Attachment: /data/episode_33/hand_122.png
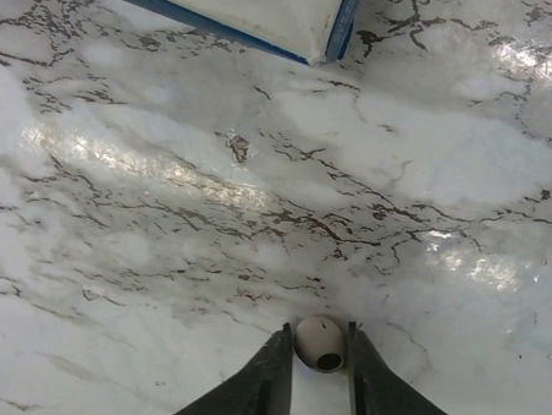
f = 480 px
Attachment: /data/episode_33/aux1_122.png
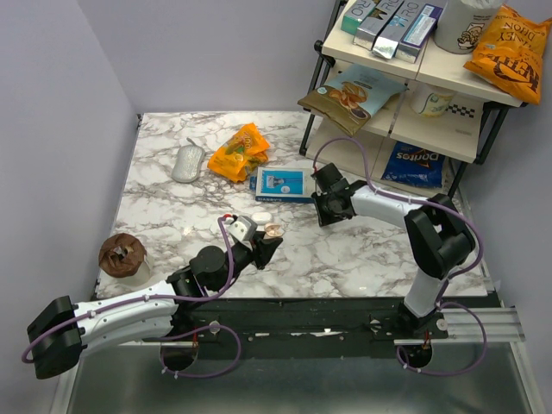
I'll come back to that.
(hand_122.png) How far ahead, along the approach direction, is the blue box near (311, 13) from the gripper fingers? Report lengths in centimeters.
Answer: ~0.9 centimeters
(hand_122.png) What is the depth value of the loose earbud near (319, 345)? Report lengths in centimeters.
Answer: ~14.6 centimeters
